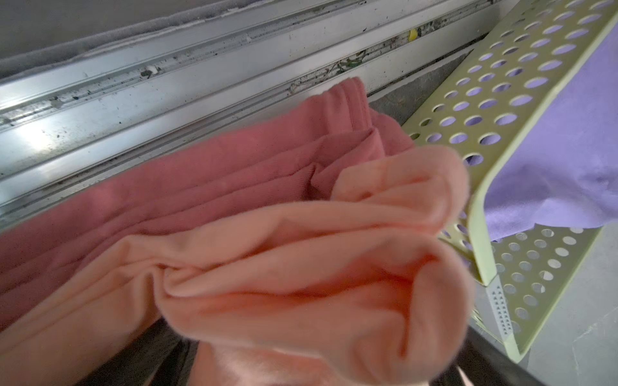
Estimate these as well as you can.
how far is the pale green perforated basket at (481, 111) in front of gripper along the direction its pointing 7.7 cm
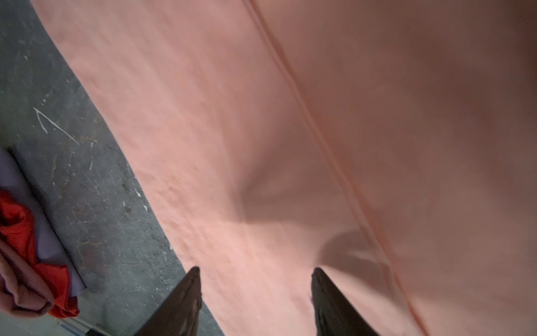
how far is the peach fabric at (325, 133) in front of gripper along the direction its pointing 2.2 cm
